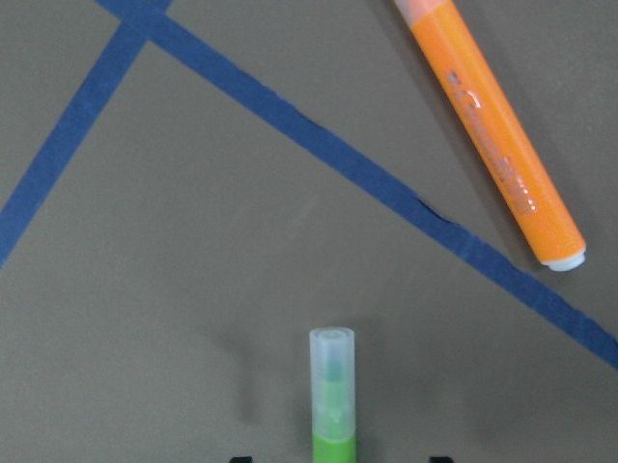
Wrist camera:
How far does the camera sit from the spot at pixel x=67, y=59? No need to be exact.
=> 15 centimetres.
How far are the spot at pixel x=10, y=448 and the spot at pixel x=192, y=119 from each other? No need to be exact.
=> 14 centimetres.
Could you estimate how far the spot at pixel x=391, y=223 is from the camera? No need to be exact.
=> 16 centimetres.
